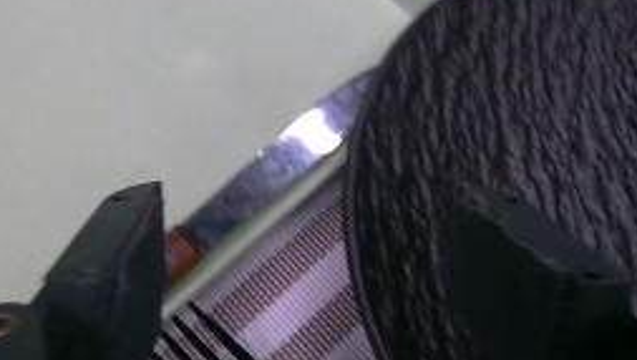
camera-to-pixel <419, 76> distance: 17.9cm
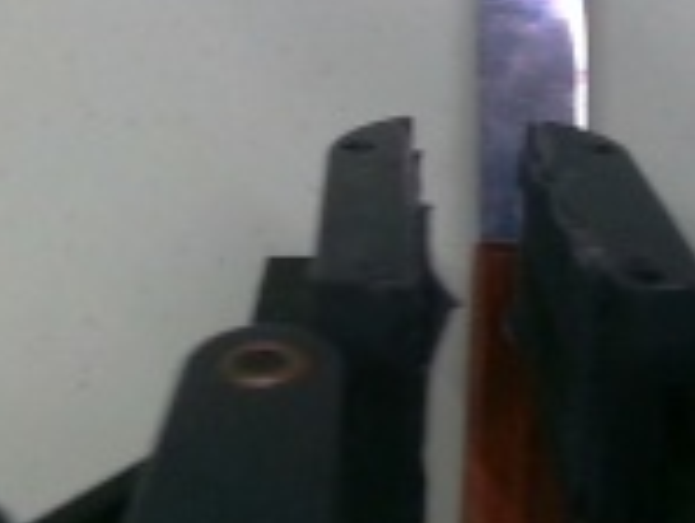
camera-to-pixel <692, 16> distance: 13.2cm
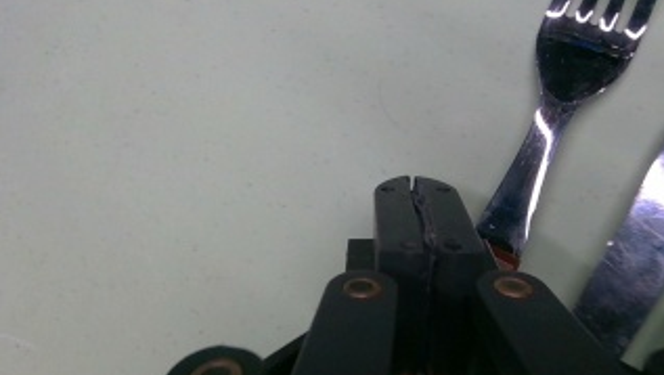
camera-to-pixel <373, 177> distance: 12.4cm
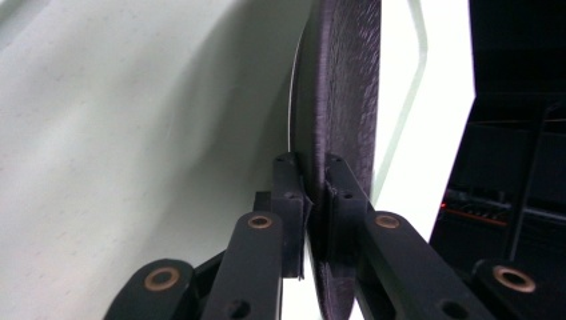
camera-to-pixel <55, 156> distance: 9.7cm
